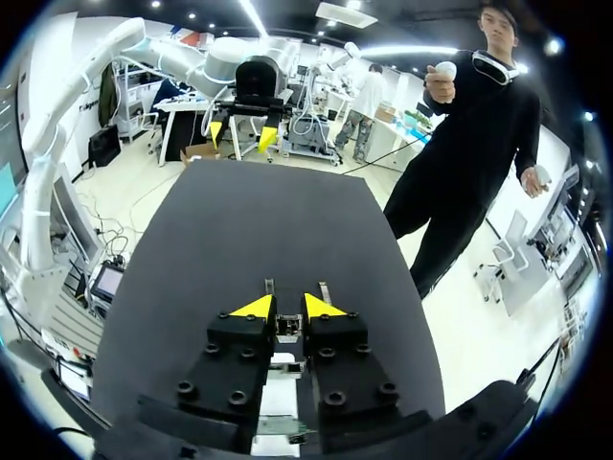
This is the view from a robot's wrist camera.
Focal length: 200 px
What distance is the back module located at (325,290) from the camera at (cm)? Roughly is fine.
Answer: 38 centimetres
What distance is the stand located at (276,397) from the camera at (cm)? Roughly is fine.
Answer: 22 centimetres
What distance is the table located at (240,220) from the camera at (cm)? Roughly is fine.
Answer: 49 centimetres
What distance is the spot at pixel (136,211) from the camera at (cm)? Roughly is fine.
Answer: 140 centimetres
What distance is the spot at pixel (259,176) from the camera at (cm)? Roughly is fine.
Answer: 64 centimetres
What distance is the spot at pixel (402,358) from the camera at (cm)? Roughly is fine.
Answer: 29 centimetres
